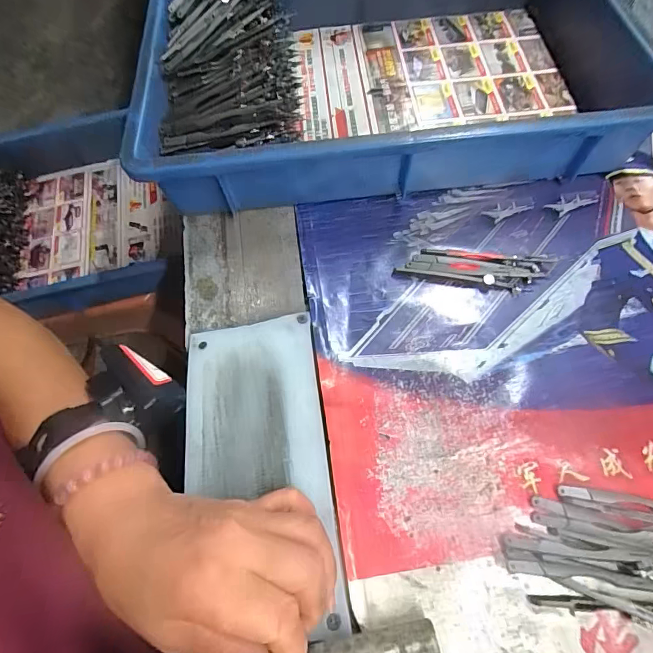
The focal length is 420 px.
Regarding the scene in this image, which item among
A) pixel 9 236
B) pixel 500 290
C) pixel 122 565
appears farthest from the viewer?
pixel 9 236

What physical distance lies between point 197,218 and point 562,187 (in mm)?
330

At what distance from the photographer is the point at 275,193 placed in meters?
0.356

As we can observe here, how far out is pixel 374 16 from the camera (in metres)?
0.464

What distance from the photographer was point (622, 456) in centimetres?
28.1

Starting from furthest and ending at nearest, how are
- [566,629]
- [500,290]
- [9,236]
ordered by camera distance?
[9,236] > [500,290] > [566,629]

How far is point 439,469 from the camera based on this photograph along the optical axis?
0.940 feet

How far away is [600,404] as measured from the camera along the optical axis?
0.294m

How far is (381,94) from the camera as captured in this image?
421 mm

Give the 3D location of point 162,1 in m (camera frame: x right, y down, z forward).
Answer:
(-0.169, -0.335, 0.413)

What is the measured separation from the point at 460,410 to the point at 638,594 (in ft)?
0.435

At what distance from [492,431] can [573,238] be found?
18.0cm

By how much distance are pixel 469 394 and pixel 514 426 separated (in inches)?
1.39

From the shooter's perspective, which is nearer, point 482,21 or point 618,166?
point 618,166

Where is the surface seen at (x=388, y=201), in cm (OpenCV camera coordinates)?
(5.6, -11.4, 37.5)

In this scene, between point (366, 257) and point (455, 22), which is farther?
point (455, 22)

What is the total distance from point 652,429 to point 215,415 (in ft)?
0.973

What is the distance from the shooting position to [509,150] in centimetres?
32.1

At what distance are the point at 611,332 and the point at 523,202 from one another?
0.426 feet

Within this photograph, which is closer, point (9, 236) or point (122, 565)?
point (122, 565)

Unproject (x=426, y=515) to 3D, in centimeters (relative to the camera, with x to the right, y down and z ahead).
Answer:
(6.3, 11.8, 27.7)

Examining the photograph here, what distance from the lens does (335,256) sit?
0.356 meters

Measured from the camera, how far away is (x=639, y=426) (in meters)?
0.288
